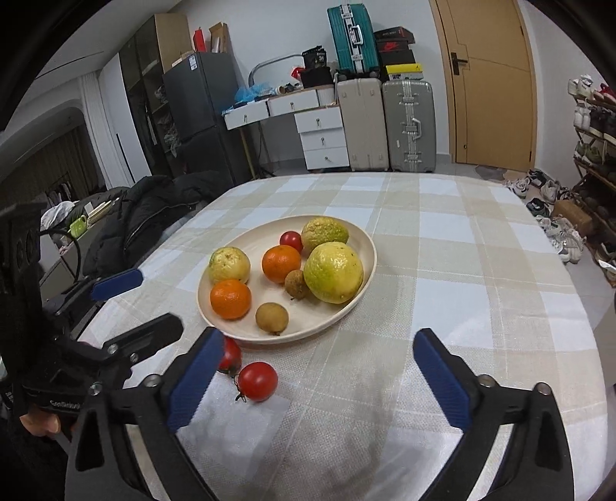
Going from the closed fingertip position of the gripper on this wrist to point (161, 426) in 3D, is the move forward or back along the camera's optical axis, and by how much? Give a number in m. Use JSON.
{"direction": "back", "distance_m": 0.085}

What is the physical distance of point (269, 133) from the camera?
2030 mm

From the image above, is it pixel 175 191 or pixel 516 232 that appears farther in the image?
pixel 175 191

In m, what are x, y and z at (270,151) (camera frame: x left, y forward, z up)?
(0.486, 2.128, 1.145)

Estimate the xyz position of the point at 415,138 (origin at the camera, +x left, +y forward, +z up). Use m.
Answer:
(-0.679, 1.378, 0.894)

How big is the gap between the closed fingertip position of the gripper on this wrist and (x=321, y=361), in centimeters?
6.6

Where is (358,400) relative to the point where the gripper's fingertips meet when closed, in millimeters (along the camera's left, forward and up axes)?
(-27, 20, -60)

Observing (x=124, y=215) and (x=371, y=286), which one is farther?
(x=124, y=215)

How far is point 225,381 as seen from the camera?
177mm

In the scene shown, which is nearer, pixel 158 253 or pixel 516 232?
pixel 516 232

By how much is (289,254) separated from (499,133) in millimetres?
2322

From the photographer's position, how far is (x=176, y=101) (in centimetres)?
154.1

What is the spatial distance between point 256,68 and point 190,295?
2328mm

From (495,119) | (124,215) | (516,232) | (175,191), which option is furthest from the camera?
(495,119)

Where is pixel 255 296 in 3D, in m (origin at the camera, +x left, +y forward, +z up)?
(0.070, 0.251, -0.033)

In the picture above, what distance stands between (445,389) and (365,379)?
0.320 feet

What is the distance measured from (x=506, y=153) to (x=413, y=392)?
2.41 metres

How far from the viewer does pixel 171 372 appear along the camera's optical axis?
0.228 ft

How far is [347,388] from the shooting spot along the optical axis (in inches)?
6.26

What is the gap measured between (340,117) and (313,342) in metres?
1.74

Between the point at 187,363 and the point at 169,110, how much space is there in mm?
2770

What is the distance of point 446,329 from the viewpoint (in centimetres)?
17.8

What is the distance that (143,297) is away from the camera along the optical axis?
0.29 metres

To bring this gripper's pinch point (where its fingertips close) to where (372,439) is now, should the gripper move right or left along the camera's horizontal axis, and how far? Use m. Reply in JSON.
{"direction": "right", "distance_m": 0.035}

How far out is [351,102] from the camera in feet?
4.45

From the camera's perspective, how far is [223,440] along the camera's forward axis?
13.3cm

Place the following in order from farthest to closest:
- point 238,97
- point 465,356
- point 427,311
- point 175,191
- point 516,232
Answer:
1. point 238,97
2. point 175,191
3. point 516,232
4. point 427,311
5. point 465,356
